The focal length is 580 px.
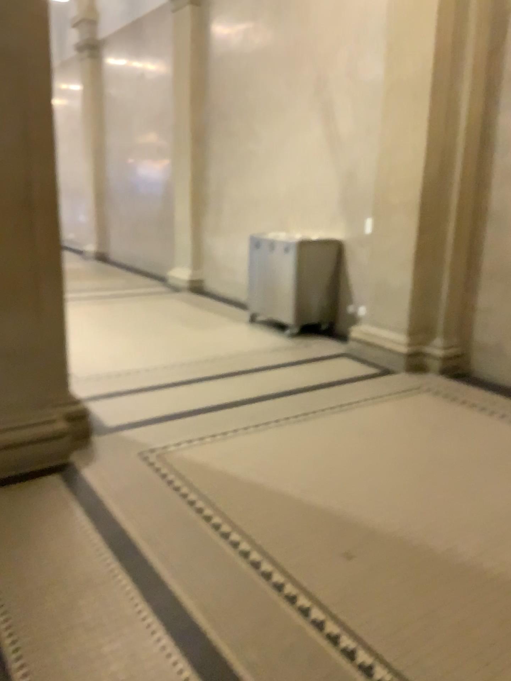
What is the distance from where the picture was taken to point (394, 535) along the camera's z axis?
252cm

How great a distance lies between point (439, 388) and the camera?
173 inches

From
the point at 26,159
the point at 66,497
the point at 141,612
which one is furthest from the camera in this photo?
the point at 26,159

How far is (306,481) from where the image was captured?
9.74 ft

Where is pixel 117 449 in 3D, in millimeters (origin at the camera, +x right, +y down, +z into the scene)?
(-790, 671, 3311)

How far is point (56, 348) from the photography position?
3.19 m

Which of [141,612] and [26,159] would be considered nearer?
[141,612]

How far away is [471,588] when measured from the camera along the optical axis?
2.19 metres

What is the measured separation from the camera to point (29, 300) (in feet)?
10.1

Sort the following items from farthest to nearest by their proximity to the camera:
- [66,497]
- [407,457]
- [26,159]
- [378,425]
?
[378,425] > [407,457] > [26,159] > [66,497]

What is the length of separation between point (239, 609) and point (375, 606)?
0.49 m

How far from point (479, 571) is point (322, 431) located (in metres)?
1.46

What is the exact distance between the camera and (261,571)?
226cm

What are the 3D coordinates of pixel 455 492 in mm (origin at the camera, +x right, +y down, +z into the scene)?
(1003, 796, 2879)

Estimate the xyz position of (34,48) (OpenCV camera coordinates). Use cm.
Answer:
(-113, -147, 297)

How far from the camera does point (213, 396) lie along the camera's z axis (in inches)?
165

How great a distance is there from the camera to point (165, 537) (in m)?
2.48

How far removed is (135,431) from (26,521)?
105 centimetres

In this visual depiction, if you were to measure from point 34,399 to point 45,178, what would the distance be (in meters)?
1.20

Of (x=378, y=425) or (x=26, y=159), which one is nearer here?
(x=26, y=159)

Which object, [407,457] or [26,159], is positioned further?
[407,457]

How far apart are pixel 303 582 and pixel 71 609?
85 cm

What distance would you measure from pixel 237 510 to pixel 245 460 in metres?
0.52
